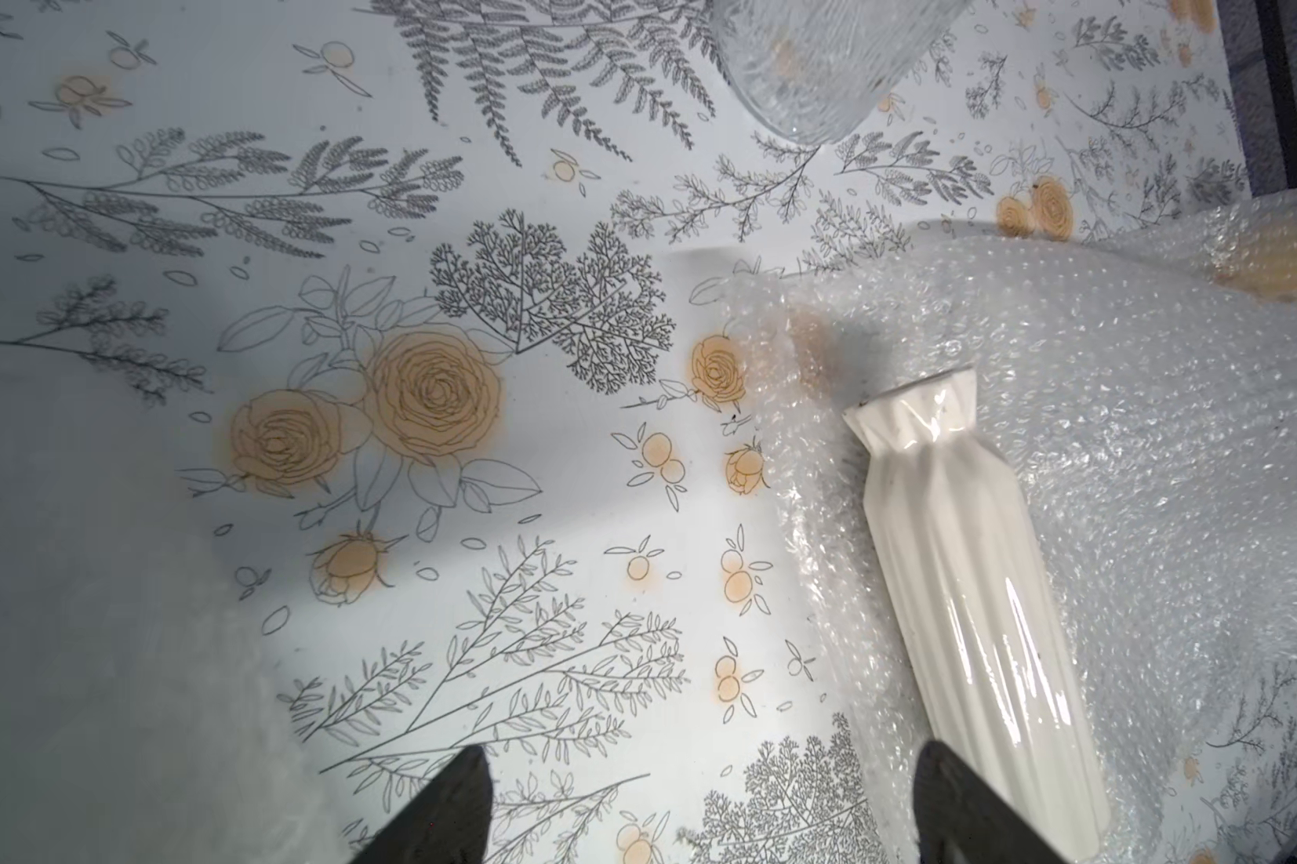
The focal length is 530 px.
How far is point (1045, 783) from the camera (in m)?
0.198
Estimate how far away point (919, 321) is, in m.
0.263
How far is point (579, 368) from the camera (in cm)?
19.1
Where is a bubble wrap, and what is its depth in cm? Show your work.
Position in the image: (1208, 429)
Edge pixels: (1063, 244), (1160, 792)
Size in the image = √((1160 − 1063)² + (792 − 244)²) = 557 px
Real size ≈ 30.9 cm
Depth = focal length × real size / size in the image = 530 × 30.9 / 557 = 29.4 cm
